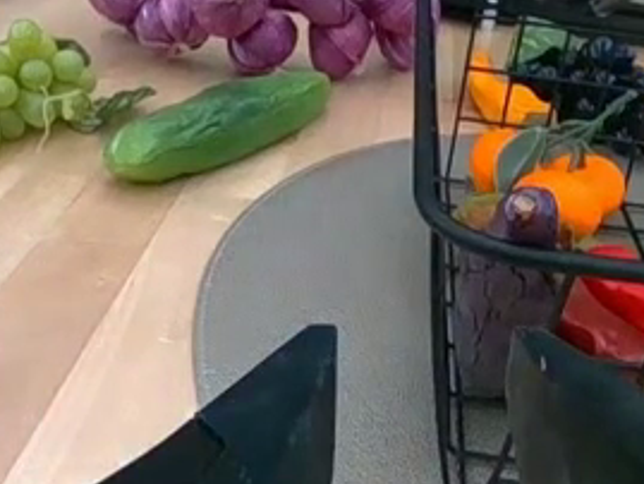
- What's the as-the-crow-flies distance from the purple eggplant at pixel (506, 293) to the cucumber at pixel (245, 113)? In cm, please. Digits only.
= 22.0
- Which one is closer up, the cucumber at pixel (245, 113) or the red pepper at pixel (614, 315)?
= red pepper
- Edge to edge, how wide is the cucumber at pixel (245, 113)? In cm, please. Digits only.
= 4.1
